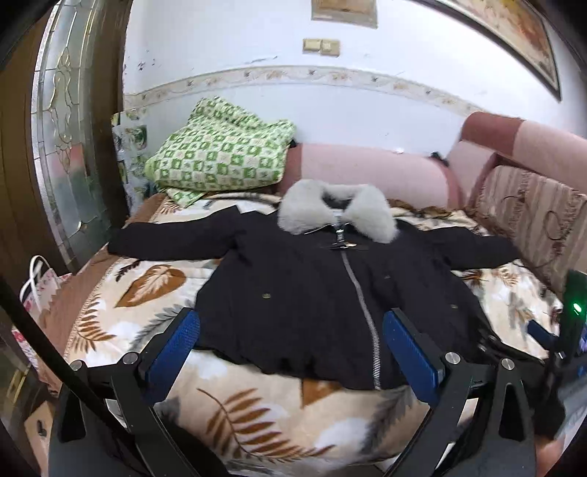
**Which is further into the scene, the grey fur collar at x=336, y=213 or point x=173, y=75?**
Point x=173, y=75

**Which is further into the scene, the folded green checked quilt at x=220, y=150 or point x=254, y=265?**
The folded green checked quilt at x=220, y=150

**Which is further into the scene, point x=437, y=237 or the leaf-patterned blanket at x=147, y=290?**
Point x=437, y=237

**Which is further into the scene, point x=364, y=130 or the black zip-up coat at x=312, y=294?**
Point x=364, y=130

